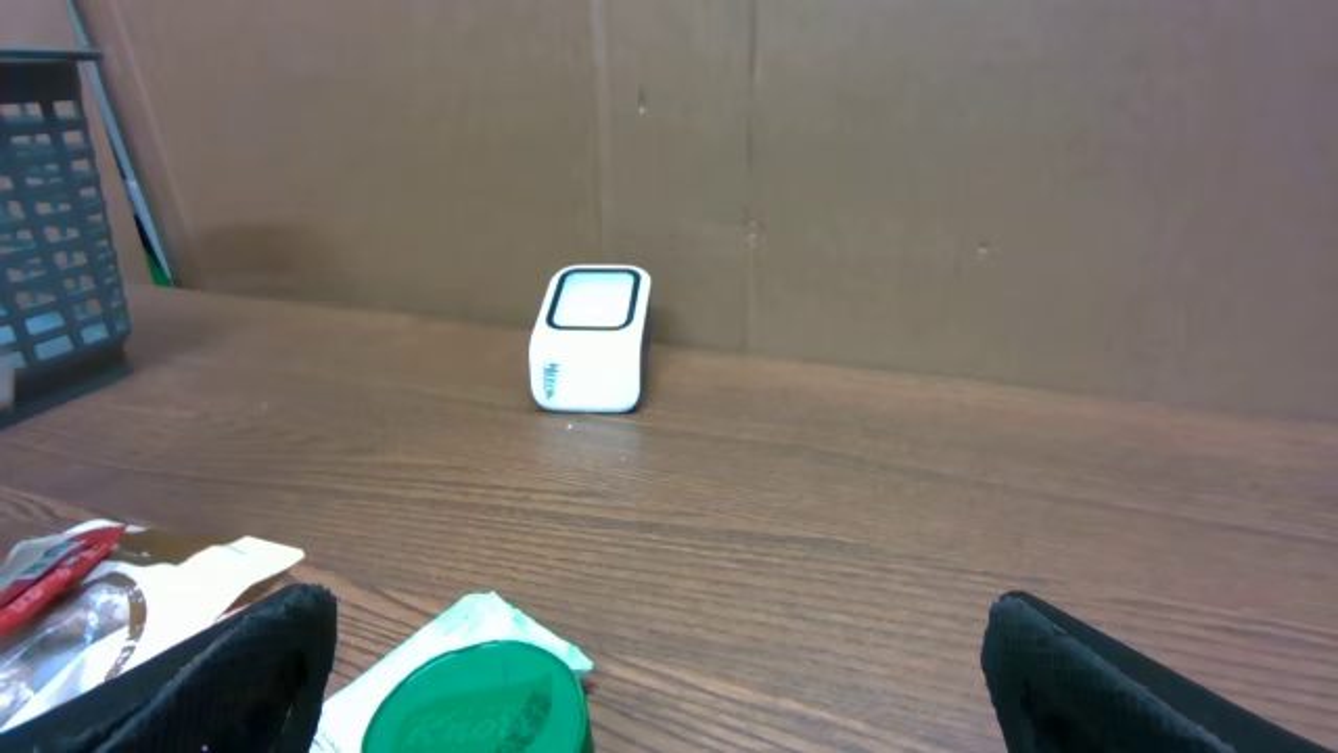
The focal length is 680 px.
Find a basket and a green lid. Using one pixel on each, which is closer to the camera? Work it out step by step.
Basket: at (63, 293), depth ≈ 56.6 cm
Green lid: at (490, 699), depth ≈ 20.9 cm
Depths: 20.9 < 56.6
Answer: green lid
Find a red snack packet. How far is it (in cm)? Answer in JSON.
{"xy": [44, 586], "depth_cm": 33.2}
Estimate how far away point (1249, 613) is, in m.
0.339
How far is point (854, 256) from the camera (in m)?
0.585
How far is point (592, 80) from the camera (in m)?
0.607
